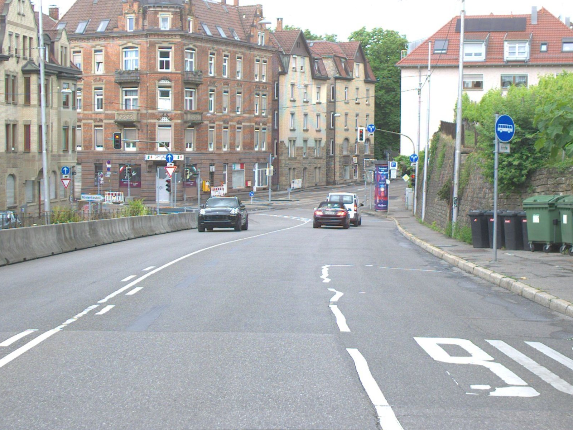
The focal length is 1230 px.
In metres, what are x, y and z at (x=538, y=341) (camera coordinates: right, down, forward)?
(2.74, 1.36, 13.35)

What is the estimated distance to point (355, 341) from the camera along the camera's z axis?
12.6 meters

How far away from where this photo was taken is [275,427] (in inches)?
313

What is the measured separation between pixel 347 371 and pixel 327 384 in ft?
2.92

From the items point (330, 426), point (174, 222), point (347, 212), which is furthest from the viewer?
point (347, 212)

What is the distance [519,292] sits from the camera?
67.6 feet

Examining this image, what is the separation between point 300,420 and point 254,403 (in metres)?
0.60

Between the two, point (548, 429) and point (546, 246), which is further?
point (546, 246)

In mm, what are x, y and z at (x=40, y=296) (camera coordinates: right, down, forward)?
(-3660, 1205, 18186)

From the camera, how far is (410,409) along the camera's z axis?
28.9ft

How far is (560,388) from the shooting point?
987 cm

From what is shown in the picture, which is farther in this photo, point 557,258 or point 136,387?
point 557,258

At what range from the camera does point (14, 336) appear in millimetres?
12940

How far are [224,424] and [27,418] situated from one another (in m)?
1.31

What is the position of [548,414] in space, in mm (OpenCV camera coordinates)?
(1837, 1386, 8632)

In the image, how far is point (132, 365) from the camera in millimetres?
10756

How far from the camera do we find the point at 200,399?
892cm

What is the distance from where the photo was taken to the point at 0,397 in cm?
897

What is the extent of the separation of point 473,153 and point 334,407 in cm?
4083

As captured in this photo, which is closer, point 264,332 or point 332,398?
point 332,398

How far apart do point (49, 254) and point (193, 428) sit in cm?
2399

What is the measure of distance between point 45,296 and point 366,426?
1114 cm

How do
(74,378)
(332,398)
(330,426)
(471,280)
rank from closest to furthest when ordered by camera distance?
(330,426)
(332,398)
(74,378)
(471,280)
